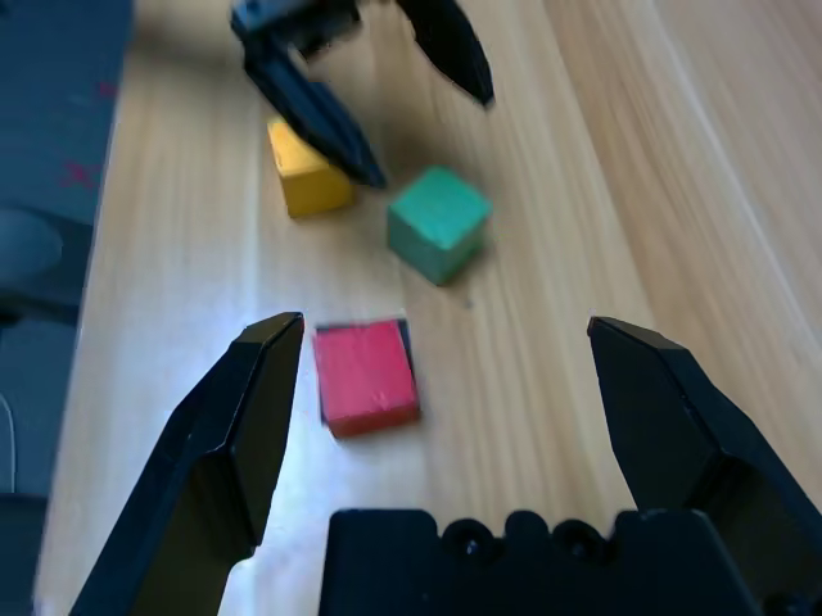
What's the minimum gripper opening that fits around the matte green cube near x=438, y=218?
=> 2.0 inches
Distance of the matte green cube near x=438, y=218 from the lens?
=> 10.5 inches
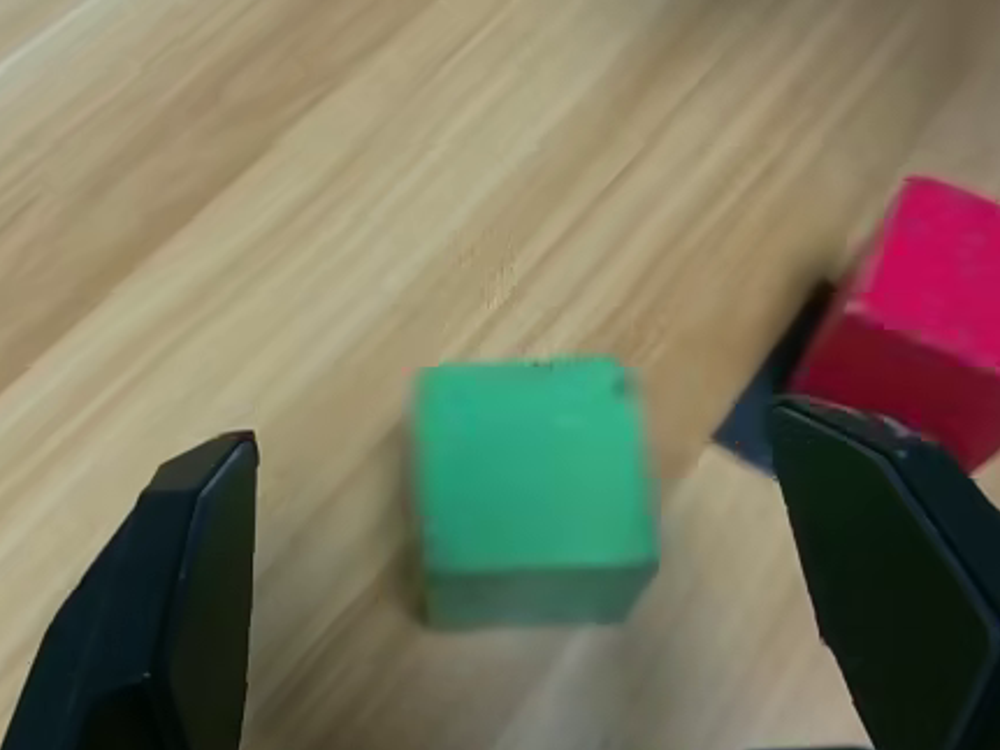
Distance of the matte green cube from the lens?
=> 6.5 inches
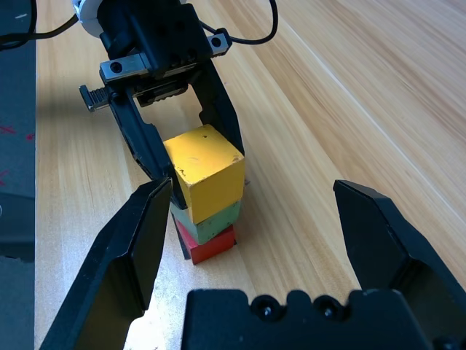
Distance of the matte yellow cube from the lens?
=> 7.0 inches
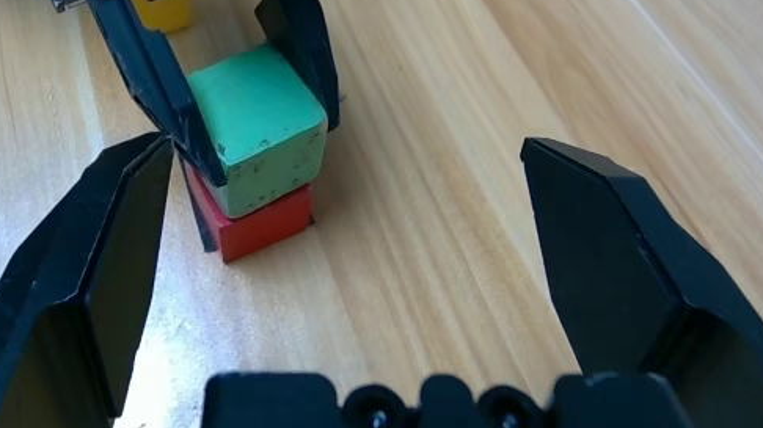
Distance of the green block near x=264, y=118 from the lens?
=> 8.4 inches
